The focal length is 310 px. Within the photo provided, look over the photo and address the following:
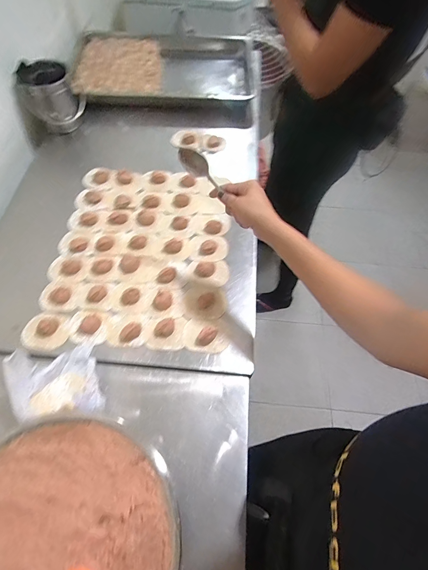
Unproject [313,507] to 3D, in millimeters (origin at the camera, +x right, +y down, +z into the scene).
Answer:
(107, 242, 324)

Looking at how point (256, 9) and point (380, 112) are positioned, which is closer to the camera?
point (380, 112)

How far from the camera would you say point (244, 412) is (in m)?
0.53

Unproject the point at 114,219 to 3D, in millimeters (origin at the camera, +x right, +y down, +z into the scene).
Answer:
(-238, -154, 738)

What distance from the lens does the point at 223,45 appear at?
1130 millimetres

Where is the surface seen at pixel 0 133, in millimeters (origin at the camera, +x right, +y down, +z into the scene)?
(-555, -393, 809)

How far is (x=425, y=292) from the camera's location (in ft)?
5.32

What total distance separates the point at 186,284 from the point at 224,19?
50.82 inches

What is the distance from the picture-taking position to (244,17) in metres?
1.35

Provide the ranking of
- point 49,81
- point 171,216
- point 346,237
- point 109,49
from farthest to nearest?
point 346,237, point 109,49, point 49,81, point 171,216

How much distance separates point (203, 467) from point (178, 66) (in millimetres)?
1314

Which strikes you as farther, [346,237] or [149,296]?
[346,237]

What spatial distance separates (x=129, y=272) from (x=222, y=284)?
20.8cm

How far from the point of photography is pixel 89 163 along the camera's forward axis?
0.97m

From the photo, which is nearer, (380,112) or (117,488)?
(117,488)

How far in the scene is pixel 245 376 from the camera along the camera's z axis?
0.56 meters

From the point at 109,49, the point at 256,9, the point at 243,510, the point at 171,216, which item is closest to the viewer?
the point at 243,510

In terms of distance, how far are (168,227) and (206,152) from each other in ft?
0.97

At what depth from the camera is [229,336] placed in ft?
1.95

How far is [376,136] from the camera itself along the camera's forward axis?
107.9cm

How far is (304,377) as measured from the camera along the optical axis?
135.5 cm

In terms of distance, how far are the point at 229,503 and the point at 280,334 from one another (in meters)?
0.99

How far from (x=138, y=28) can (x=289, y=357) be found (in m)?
1.55
